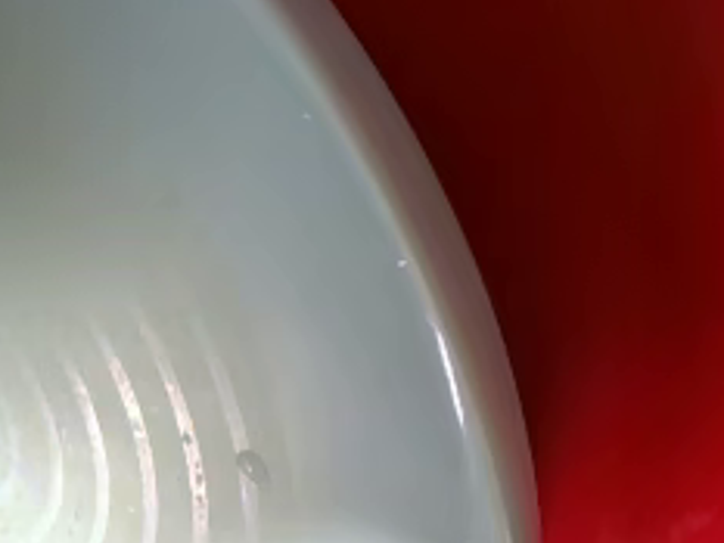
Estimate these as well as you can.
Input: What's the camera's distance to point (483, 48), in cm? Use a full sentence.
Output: Point (483, 48) has a depth from the camera of 9.2 cm.
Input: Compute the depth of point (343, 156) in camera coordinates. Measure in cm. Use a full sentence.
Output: In camera coordinates, point (343, 156) has a depth of 9.7 cm.
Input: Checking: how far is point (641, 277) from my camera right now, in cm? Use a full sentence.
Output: Point (641, 277) has a depth from the camera of 9.2 cm.
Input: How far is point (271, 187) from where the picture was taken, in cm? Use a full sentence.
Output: Seen from the camera, point (271, 187) lies at a depth of 10.1 cm.
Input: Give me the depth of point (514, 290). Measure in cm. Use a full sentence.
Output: Point (514, 290) sits 9.9 cm from the camera.
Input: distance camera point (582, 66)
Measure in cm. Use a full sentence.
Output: Measured from the camera, point (582, 66) is 8.8 cm away.
